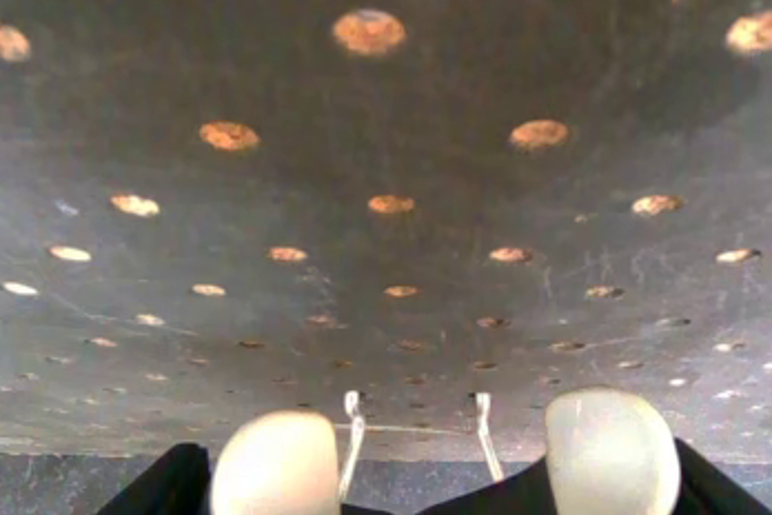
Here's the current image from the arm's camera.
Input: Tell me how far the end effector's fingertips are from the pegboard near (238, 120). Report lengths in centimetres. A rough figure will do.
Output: 6 cm.
